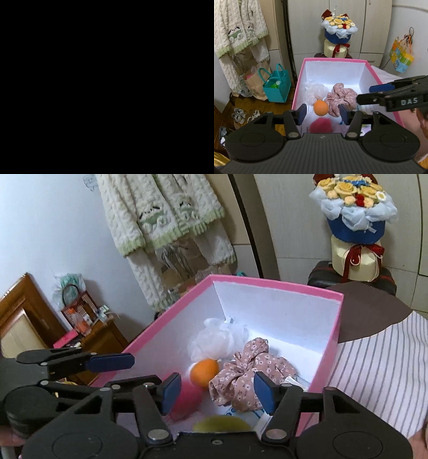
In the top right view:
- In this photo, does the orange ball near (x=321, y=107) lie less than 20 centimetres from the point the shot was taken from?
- no
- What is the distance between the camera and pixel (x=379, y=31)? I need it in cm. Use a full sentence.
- Along the camera's viewing axis, pixel (x=379, y=31) is 84.1 centimetres out.
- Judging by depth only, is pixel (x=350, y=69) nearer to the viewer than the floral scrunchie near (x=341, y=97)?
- no
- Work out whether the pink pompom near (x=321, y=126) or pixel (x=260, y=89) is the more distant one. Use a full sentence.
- Given the pink pompom near (x=321, y=126) and pixel (x=260, y=89), the farther one from the lens is pixel (x=260, y=89).
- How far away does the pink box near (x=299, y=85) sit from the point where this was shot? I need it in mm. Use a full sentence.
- The camera sees the pink box near (x=299, y=85) at a depth of 227 millimetres.
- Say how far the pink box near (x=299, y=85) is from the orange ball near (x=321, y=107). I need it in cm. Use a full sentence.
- The pink box near (x=299, y=85) and the orange ball near (x=321, y=107) are 8.1 centimetres apart.
